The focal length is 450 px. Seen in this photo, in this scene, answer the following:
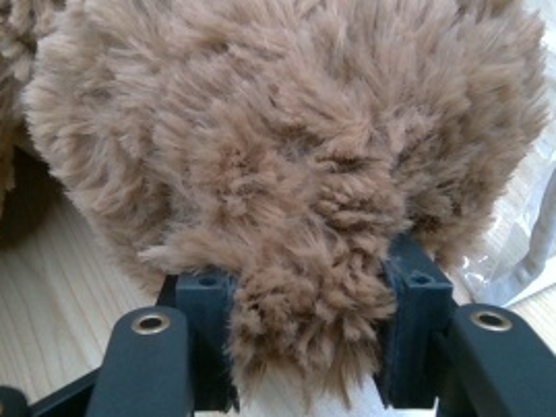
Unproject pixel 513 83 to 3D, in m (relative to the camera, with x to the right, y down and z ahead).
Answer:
(0.045, -0.024, 0.088)

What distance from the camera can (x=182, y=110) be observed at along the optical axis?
83 millimetres

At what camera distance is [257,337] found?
7.8cm

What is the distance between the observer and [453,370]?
69mm

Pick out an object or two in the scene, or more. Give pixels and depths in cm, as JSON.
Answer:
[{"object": "plush toy", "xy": [286, 145], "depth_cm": 8.2}]

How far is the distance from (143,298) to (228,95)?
0.132m

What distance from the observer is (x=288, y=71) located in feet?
0.264

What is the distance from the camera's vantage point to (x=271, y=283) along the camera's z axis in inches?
3.05

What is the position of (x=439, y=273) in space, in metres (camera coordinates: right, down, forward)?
(0.028, 0.011, 0.078)

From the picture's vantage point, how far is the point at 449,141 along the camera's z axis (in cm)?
8.8

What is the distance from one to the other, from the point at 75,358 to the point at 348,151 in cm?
14.8

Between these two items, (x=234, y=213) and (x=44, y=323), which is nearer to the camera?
(x=234, y=213)

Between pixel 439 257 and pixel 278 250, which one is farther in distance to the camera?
pixel 439 257

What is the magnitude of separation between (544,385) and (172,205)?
2.70 inches

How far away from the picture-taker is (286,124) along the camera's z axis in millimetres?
80

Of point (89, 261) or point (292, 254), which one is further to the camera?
point (89, 261)

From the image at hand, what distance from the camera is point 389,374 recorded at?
79 millimetres

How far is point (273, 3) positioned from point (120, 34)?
3.1 cm
